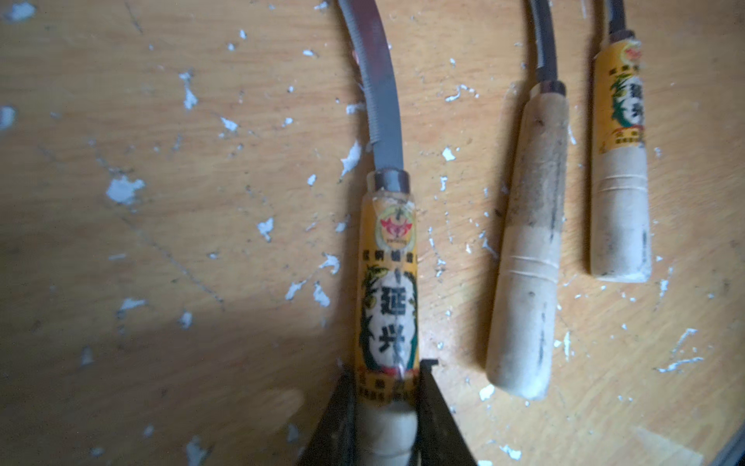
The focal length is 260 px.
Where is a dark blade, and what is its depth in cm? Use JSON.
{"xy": [368, 37], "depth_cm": 9.6}
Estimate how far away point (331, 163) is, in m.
0.101
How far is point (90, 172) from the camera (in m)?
0.076
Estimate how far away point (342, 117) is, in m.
0.104
